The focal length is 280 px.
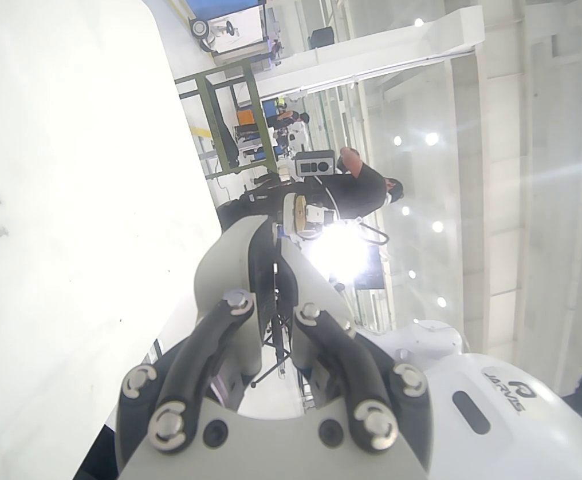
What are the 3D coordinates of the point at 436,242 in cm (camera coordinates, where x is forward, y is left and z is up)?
(466.7, -247.7, -4.8)

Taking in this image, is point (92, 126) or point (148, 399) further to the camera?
point (92, 126)

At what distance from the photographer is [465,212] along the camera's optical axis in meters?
4.009

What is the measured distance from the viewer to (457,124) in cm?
373.7

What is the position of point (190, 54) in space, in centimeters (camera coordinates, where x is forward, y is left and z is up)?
(342.8, 129.8, 241.1)

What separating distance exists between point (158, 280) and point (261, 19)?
4.976 metres

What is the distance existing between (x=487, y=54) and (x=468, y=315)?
3.709 m

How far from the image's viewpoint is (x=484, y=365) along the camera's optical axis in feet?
1.403

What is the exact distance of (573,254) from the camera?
10.029ft

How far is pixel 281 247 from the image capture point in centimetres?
12.8

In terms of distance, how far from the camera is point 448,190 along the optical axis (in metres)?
4.152

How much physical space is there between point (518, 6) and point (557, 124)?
143.3cm

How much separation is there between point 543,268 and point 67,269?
480.3cm

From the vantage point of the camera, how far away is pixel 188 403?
0.205 ft

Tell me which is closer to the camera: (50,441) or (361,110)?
(50,441)

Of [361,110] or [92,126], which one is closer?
[92,126]

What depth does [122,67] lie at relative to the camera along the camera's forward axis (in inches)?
17.29
